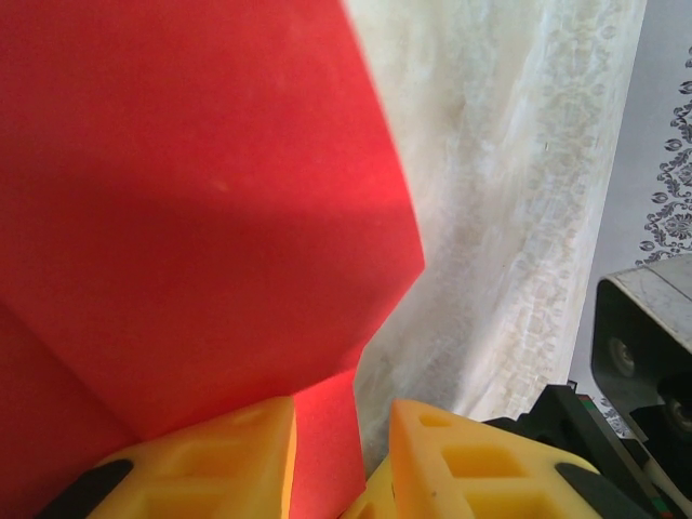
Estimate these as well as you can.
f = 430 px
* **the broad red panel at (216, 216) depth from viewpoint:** 7 cm
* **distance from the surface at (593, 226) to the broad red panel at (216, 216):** 44 cm
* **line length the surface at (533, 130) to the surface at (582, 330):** 47 cm
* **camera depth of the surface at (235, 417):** 8 cm
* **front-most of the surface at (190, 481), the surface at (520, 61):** The surface at (190, 481)
